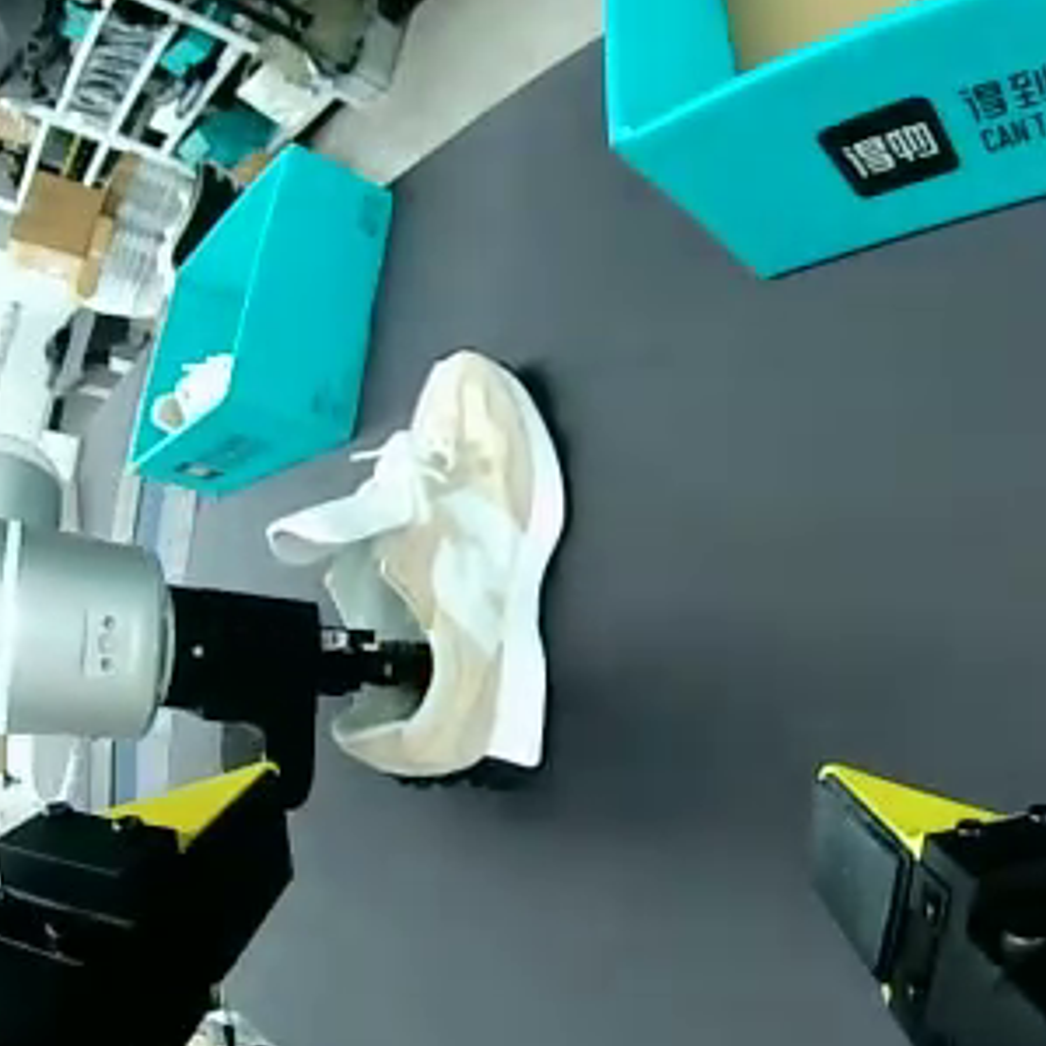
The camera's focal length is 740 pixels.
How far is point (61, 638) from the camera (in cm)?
25.3
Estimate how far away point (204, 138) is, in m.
3.19
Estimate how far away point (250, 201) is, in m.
0.75
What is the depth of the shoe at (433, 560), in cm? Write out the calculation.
Physical size ≈ 21.0 cm
Edge pixels: (393, 438), (499, 757)
Apparent size = √((499 − 393)² + (757 − 438)²) = 336 px
Depth = focal length × physical size ÷ apparent size = 740 × 21.0 ÷ 336 = 46.2 cm
